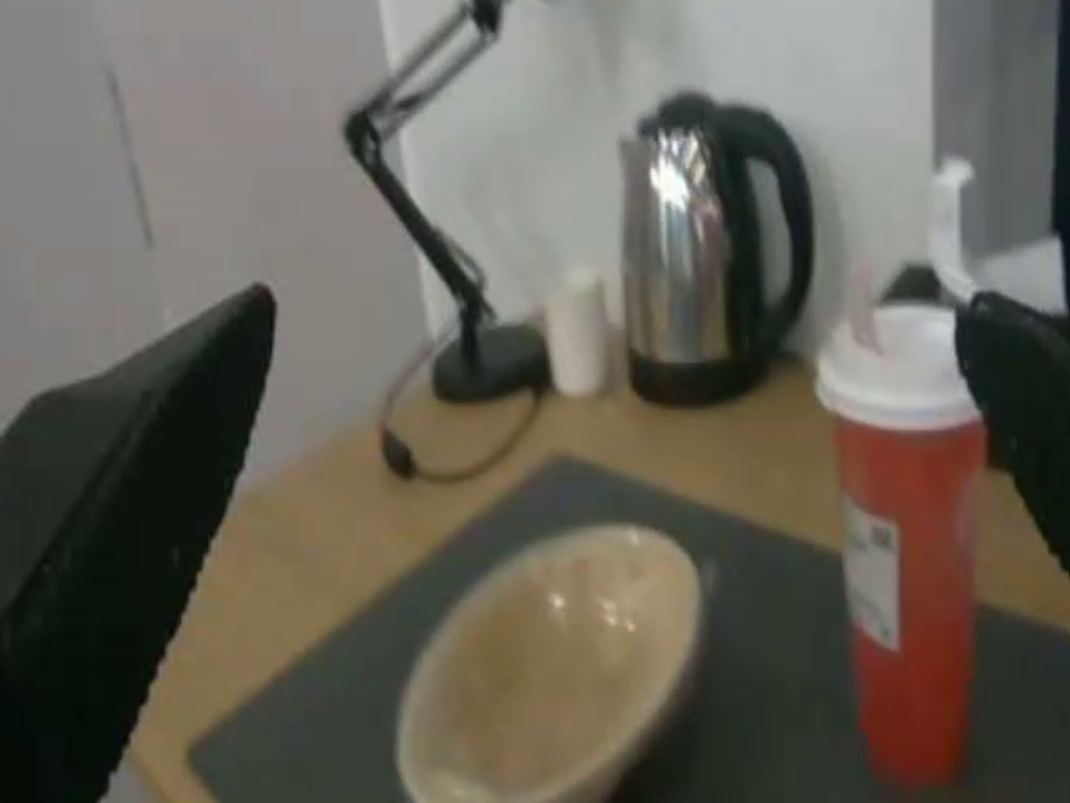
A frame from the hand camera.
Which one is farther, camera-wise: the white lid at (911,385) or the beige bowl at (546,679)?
The beige bowl
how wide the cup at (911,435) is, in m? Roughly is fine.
0.06 m
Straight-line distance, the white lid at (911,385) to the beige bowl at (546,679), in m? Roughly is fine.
0.26 m
